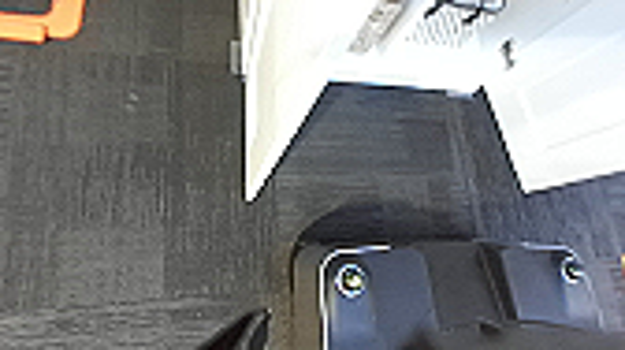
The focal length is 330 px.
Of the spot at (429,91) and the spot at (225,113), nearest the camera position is the spot at (225,113).
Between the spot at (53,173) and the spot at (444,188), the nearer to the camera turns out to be the spot at (53,173).
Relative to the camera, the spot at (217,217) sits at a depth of 85 cm.
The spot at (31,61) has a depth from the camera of 81 cm.
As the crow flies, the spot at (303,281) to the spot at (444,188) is 61 cm.
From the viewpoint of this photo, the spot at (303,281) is 70 cm away.
